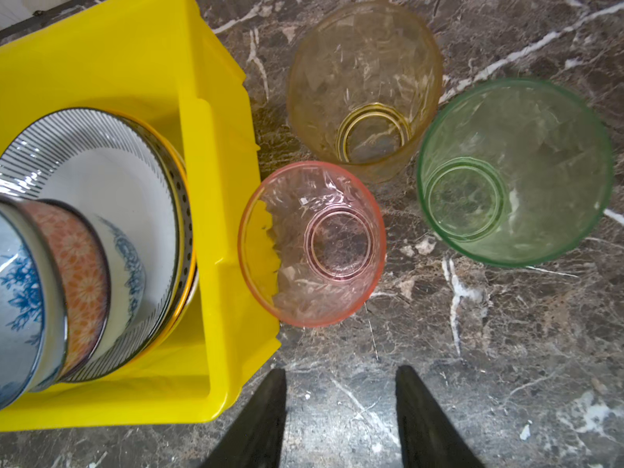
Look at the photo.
Which side edge of the image, left or right, would the green cup located at (514,170) reach first if pushed sideways along the shortest route out? right
If you cut out the green cup located at (514,170) and the pink cup located at (311,243) and pasted them in a row reversing their left-to-right order, which would be leftmost, the green cup located at (514,170) or the pink cup located at (311,243)? the green cup
If the image is revealed gradually from the bottom up, which of the green cup located at (514,170) or the pink cup located at (311,243) appears last? the green cup
If a horizontal line sweeps up the photo from its bottom edge, which would it touch first, the green cup located at (514,170) or the pink cup located at (311,243)? the pink cup
